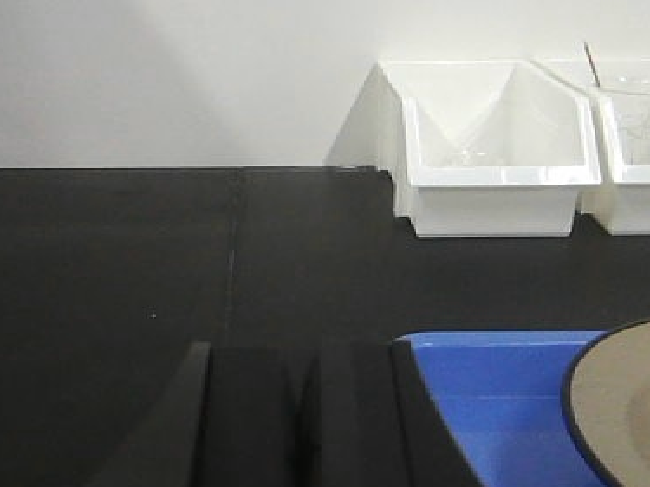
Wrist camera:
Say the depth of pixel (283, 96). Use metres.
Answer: Depth: 0.853 metres.
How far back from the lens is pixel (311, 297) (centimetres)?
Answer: About 60.3 centimetres.
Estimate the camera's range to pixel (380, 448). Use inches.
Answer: Maybe 3.5 inches.
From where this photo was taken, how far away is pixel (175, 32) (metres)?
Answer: 0.815 metres or so.
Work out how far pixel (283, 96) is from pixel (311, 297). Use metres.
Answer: Straight line: 0.314 metres.
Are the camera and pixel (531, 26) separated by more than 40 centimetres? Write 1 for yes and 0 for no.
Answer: 1
